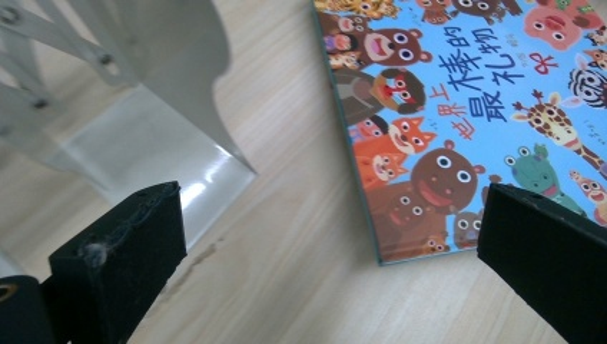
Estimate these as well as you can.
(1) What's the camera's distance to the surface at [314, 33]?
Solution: 30.3 cm
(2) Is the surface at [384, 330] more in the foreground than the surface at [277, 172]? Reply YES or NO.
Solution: YES
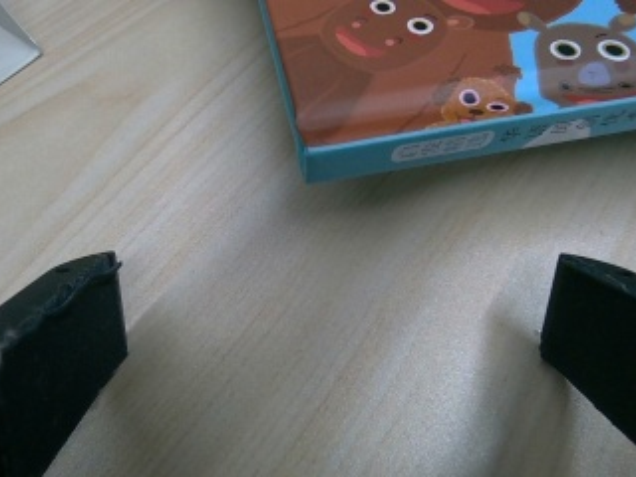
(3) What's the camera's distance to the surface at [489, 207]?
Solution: 11.4 cm
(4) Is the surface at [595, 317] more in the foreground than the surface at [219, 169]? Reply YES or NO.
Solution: YES
